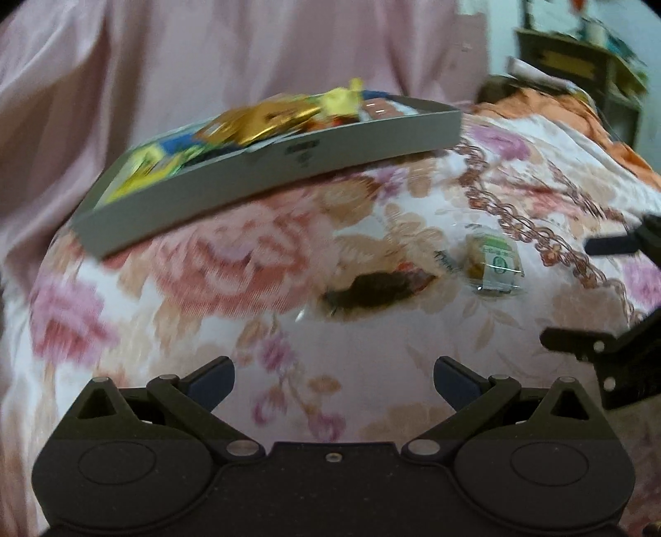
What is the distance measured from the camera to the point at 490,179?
0.32 meters

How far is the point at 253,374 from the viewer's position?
0.607 ft

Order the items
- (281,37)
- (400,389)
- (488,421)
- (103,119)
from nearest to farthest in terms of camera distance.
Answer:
(488,421), (400,389), (103,119), (281,37)

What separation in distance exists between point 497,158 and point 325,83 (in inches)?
13.75

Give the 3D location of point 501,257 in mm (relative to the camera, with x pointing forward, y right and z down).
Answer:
(216, 131, -21)

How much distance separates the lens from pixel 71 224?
0.16m

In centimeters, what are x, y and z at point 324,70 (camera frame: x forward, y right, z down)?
(45.7, -1.7, -38.2)

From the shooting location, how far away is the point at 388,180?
25.9 cm

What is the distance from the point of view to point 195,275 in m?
0.22

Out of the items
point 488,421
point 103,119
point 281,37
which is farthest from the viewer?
point 281,37

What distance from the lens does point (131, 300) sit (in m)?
0.20

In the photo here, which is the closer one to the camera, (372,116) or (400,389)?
(400,389)

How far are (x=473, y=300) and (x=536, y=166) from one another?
0.800 ft

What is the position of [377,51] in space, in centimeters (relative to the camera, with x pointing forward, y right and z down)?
(51.6, 9.4, -49.5)

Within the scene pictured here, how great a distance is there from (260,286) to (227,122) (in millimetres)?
137

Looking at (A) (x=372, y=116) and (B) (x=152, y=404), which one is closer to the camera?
(B) (x=152, y=404)

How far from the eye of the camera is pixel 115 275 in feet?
0.64

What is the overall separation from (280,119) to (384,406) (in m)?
0.20

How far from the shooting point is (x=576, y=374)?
157mm

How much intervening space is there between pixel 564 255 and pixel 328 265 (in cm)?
22.8

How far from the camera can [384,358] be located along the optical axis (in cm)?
19.0

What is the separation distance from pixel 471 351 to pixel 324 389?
9.9 cm

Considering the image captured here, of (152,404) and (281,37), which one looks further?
(281,37)
